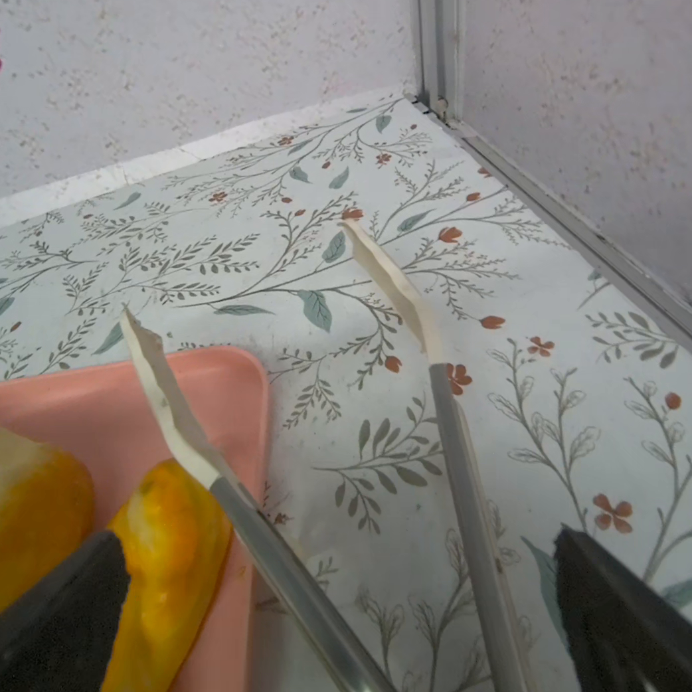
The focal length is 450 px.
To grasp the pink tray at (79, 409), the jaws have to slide left.
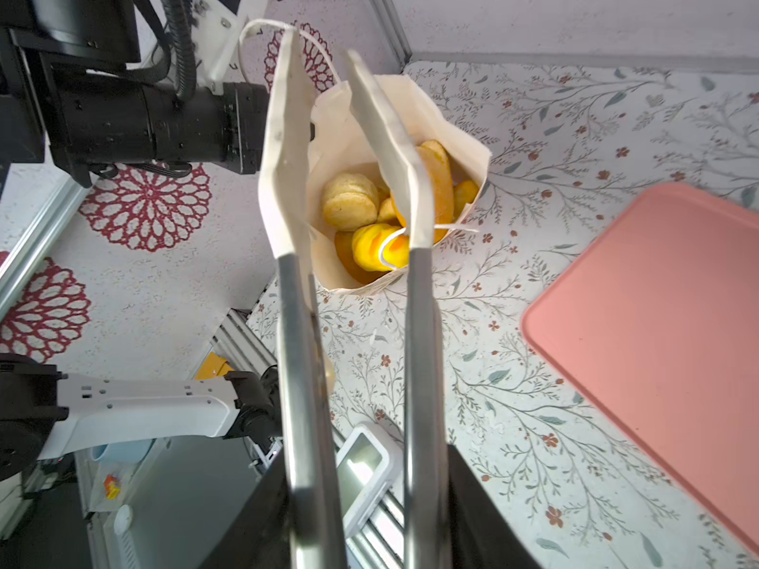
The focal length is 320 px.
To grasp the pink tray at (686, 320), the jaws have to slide right.
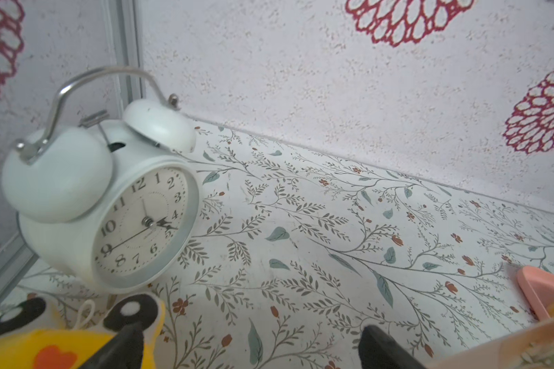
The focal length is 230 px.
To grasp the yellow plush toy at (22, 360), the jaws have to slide left.
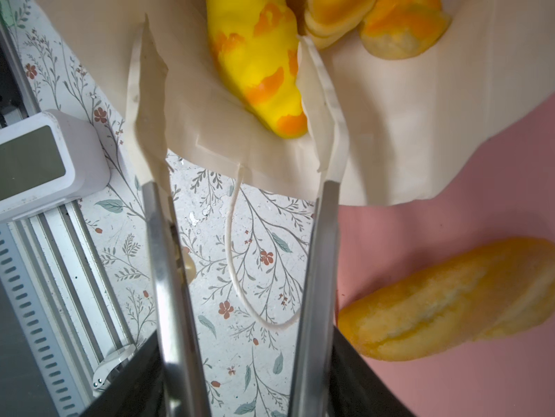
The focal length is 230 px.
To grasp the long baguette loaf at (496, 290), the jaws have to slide right.
